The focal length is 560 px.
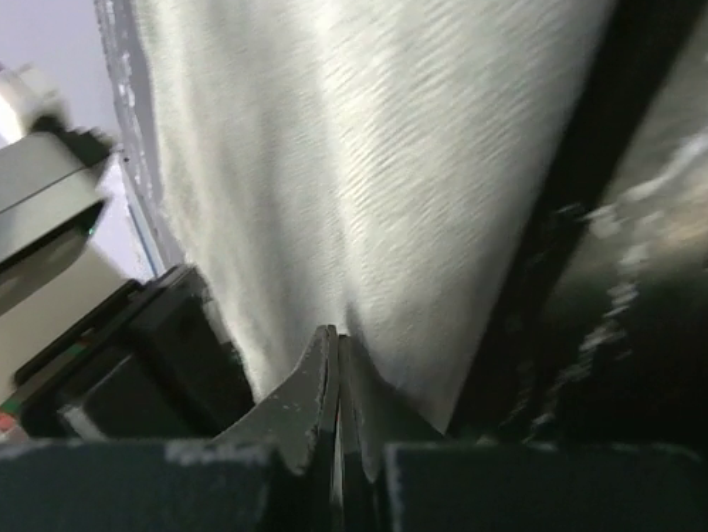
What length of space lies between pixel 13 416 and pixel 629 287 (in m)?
0.145

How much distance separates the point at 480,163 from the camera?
3.39 inches

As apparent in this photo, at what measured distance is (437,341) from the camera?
0.368 feet

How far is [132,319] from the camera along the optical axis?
168mm

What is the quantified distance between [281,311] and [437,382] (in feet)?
0.303

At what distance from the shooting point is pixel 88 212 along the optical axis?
139mm

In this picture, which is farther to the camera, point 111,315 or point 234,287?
point 234,287

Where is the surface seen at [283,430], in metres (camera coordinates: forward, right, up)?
(0.080, -0.010, -0.024)

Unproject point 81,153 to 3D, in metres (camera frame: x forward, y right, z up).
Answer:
(0.139, -0.069, 0.028)

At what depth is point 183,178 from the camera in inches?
11.24

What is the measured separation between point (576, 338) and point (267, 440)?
0.049m

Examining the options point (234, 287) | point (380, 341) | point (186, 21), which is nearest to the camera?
point (380, 341)

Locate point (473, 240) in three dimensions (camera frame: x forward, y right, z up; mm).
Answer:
(94, 20, 4)

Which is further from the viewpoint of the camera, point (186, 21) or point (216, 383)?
point (186, 21)

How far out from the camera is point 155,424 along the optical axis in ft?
0.519

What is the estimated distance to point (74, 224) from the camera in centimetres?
13.9

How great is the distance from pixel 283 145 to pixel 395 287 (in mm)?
68

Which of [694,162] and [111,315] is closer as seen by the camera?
[694,162]

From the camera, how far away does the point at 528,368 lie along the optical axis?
3.88 inches

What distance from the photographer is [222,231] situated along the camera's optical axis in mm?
246

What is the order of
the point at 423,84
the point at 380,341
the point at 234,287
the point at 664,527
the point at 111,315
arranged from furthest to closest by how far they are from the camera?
the point at 234,287, the point at 111,315, the point at 380,341, the point at 423,84, the point at 664,527

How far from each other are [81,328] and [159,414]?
0.037 meters

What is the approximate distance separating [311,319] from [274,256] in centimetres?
3.0
